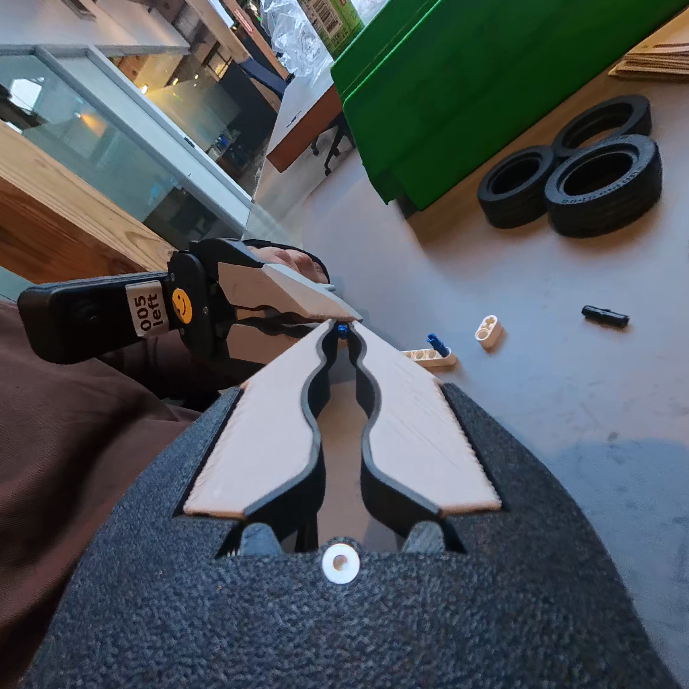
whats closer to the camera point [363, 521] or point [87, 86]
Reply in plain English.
From the camera's viewpoint, the closer of point [363, 521] and point [87, 86] is point [363, 521].
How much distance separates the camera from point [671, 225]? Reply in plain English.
The z-distance from the camera to point [671, 225] is 0.142 meters.
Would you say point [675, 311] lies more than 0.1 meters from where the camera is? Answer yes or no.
Yes
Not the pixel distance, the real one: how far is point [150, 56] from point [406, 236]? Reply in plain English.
The real-world distance between point [150, 56] and point [406, 236] is approximately 6.763 meters.
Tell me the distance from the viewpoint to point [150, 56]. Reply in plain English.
Point [150, 56] appears at a camera distance of 4.850 meters.
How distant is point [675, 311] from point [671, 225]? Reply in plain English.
The actual distance between point [671, 225] and point [675, 311] is close to 0.045 meters.
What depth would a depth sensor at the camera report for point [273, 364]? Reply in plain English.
From the lens, point [273, 364] is about 0.105 meters away.
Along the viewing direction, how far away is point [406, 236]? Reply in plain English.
In this image, the depth of point [406, 236] is roughly 0.278 meters.
